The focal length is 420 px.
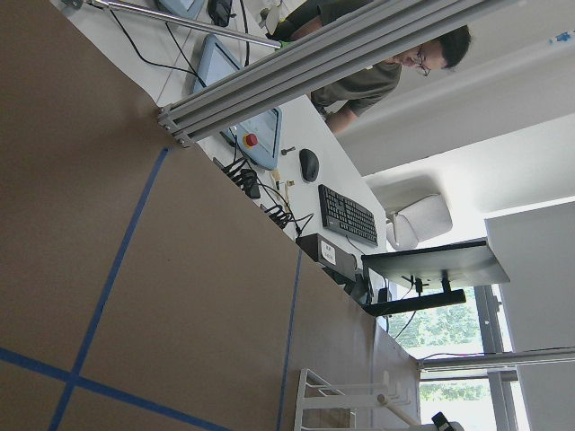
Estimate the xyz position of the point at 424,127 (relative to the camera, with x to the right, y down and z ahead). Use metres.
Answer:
(0.795, -0.529, 2.431)

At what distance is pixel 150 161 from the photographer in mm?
609

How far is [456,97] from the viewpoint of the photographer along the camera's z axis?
2373 mm

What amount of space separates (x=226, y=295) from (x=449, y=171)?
6.769ft

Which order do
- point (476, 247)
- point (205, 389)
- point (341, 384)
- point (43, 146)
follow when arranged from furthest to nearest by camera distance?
point (476, 247) → point (341, 384) → point (205, 389) → point (43, 146)

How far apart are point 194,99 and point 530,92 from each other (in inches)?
84.15

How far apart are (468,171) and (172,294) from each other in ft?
7.26

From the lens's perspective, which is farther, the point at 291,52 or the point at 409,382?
the point at 409,382

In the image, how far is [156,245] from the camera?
58.2 cm

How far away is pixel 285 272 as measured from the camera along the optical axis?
2.793 feet

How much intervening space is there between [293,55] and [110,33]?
41.3 centimetres

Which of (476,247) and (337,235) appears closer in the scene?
(476,247)

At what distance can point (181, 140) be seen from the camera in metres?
0.66

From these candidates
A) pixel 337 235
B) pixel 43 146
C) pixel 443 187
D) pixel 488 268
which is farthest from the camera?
pixel 443 187

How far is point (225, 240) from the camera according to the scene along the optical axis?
2.340 ft

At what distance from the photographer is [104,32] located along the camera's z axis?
0.73m

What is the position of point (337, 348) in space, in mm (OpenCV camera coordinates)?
(114, 302, 963)

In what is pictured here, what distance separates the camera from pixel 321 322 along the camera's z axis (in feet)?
3.05

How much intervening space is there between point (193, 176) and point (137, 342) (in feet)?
0.91

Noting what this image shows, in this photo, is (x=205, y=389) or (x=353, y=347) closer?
(x=205, y=389)

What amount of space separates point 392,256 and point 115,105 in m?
0.77

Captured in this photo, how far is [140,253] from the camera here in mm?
556

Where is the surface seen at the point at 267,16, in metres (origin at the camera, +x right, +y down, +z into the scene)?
(-0.079, -0.775, 1.606)
